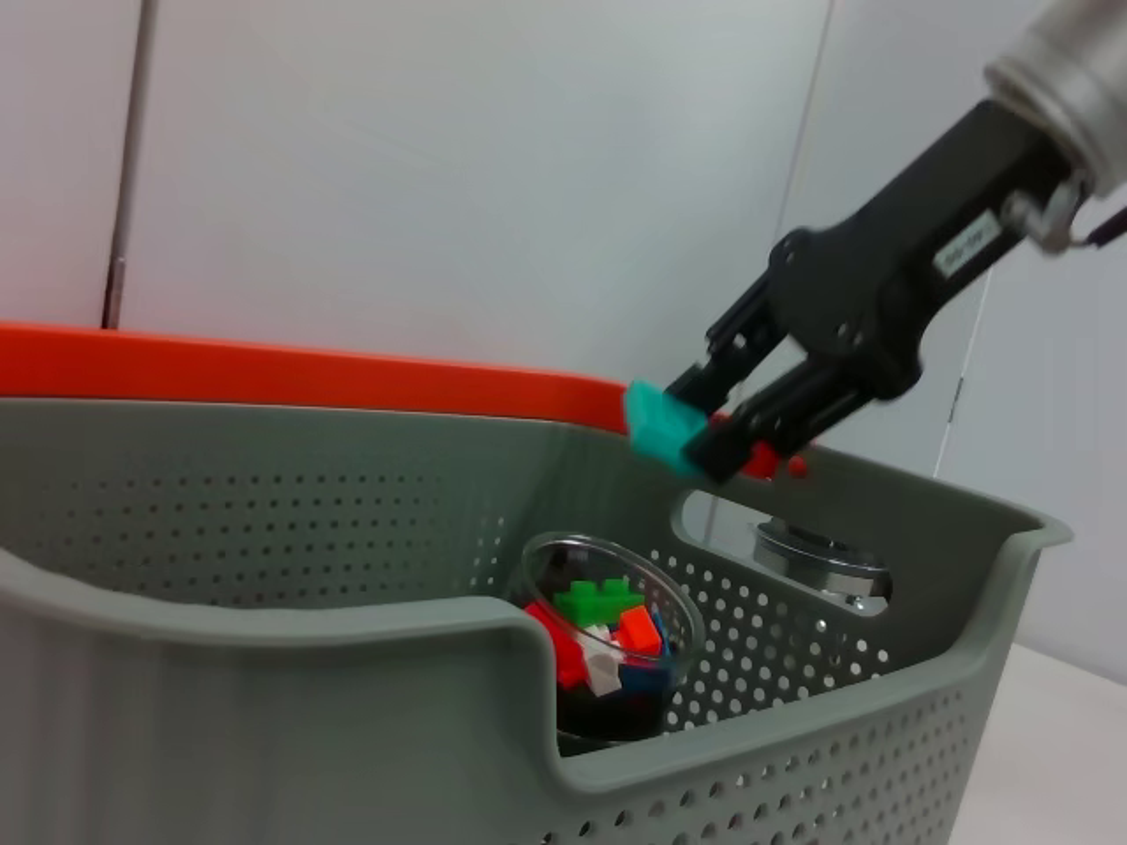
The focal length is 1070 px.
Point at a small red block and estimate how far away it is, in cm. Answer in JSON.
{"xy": [640, 638], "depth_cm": 37.9}
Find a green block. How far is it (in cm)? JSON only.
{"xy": [585, 606], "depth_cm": 38.1}
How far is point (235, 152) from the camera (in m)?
0.41
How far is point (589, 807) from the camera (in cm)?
21.4
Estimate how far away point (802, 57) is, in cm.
63.5
